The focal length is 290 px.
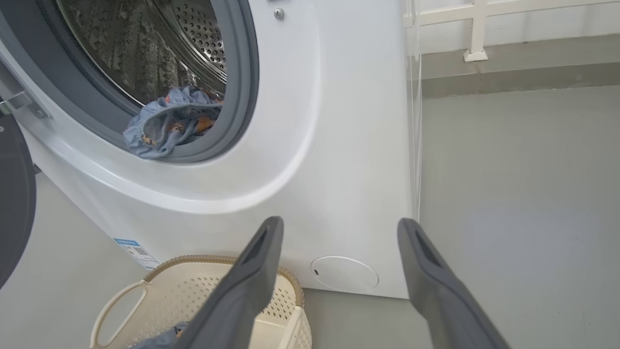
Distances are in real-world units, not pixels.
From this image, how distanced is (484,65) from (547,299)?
70.6 centimetres

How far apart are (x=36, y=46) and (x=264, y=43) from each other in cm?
31.8

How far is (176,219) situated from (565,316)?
1.925ft

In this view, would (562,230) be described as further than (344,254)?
Yes

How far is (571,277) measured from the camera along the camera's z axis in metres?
0.401

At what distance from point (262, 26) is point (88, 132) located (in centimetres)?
32.7

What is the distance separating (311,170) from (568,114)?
2.523 ft

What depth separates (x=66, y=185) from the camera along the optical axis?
0.487 meters

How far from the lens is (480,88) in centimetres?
82.7

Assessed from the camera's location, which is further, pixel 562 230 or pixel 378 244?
pixel 562 230

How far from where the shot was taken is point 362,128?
0.257m

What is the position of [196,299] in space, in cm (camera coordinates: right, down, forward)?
(-20.0, 22.1, 52.1)

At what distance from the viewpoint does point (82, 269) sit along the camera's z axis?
0.725m

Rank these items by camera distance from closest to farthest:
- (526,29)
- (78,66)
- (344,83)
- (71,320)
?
1. (344,83)
2. (78,66)
3. (71,320)
4. (526,29)

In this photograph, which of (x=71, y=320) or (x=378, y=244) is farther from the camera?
(x=71, y=320)

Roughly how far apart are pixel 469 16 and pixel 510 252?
0.692 m

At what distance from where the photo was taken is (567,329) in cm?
35.4

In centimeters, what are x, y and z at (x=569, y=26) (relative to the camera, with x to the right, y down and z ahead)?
(81.8, -46.9, 82.1)

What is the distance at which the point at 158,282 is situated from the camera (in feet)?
1.560

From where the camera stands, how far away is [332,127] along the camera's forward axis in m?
0.265

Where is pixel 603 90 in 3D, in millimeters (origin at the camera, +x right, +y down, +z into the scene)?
(803, -231, 704)

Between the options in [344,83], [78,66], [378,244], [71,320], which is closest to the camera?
[344,83]

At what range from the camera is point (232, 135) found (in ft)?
1.095
